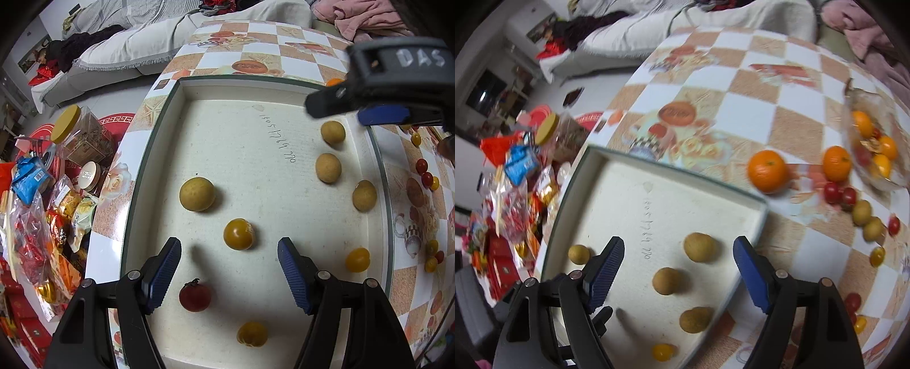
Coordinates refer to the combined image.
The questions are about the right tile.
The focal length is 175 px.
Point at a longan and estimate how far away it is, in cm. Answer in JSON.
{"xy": [700, 247], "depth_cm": 13.3}
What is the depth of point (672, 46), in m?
0.265
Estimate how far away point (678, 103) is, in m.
0.211
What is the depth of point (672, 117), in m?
0.207
